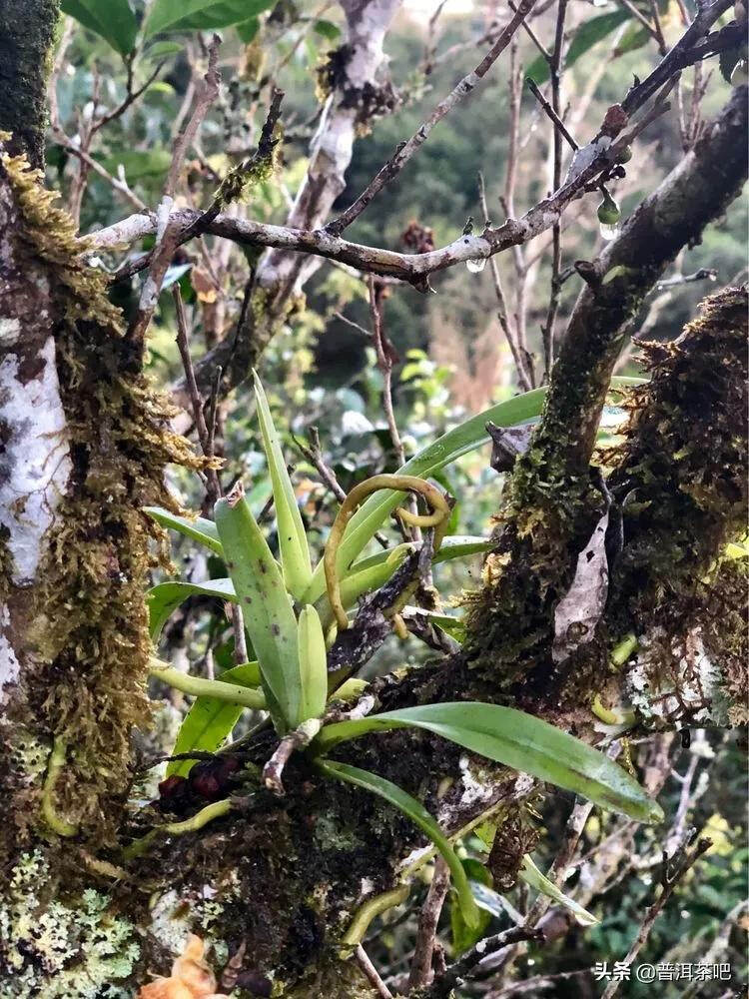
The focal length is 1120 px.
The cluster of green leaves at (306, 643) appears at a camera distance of 364 mm.
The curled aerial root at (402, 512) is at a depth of 374 mm.
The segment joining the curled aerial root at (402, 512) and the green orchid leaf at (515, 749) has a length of 91 mm.
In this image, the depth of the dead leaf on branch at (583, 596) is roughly 357 mm.
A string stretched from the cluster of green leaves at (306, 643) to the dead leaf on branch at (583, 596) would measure 91 mm.
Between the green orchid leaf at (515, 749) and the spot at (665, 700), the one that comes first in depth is the green orchid leaf at (515, 749).
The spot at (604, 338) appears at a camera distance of 336 mm.
